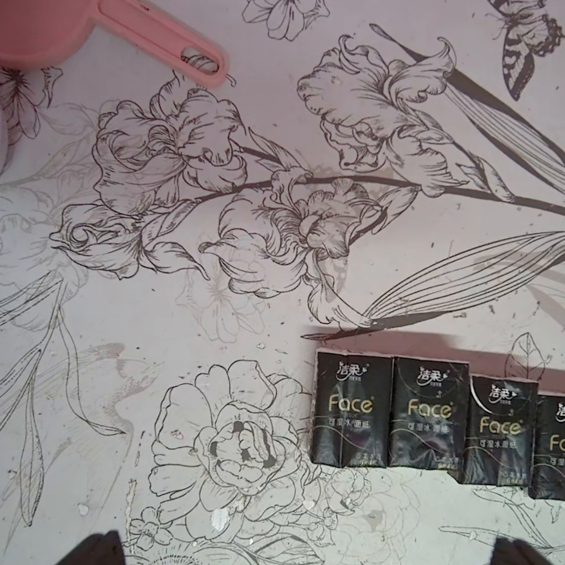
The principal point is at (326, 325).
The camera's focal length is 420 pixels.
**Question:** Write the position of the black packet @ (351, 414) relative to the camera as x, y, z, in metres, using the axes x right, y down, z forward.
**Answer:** (0.022, 0.049, 0.243)

